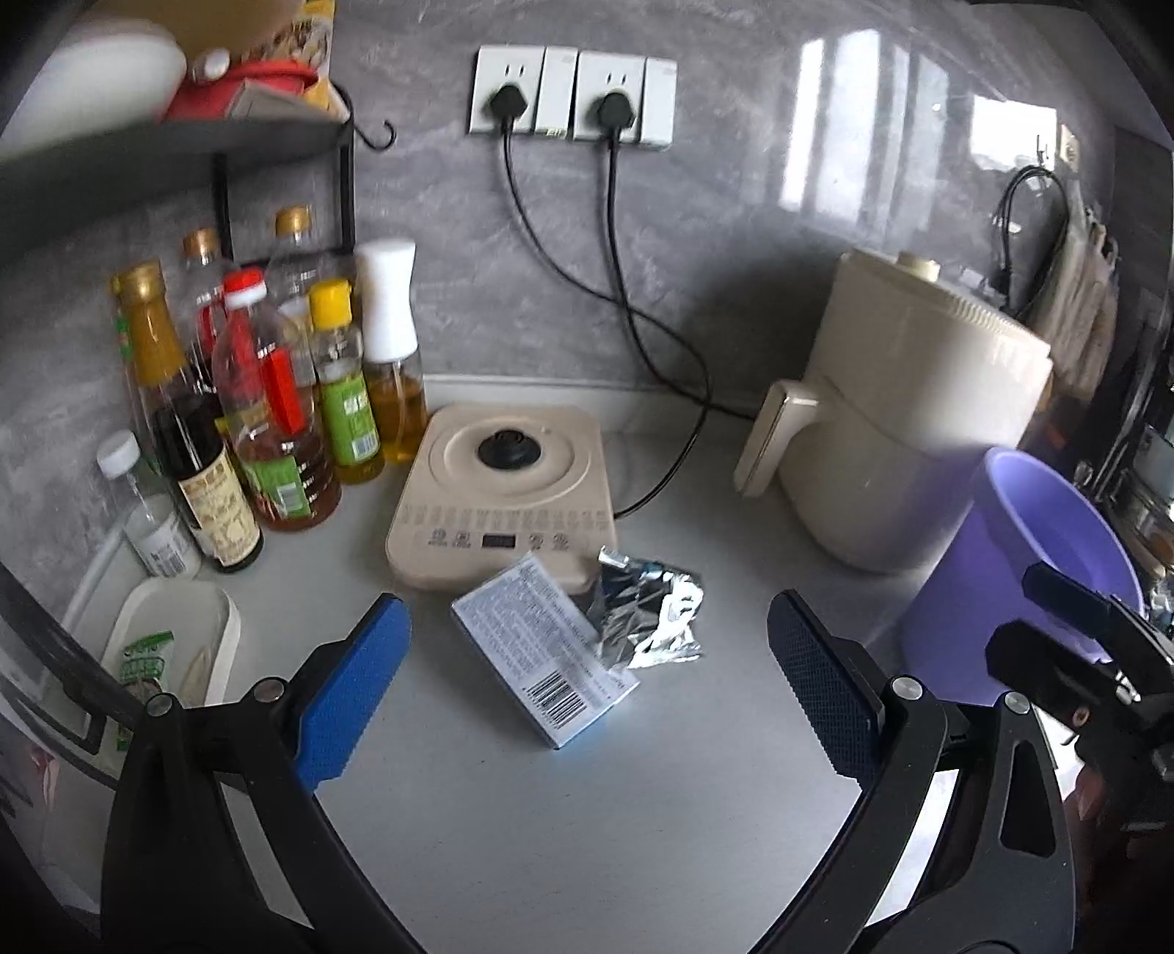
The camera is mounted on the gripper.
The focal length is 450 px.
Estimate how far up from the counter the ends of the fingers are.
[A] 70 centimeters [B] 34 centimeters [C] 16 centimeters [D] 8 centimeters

C

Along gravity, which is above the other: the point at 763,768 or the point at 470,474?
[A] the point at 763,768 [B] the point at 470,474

B

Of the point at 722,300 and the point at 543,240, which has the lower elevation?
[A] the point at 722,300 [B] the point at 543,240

A

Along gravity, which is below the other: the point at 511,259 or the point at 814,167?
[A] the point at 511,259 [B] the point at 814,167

A

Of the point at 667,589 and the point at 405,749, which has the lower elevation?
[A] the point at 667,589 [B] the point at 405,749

B

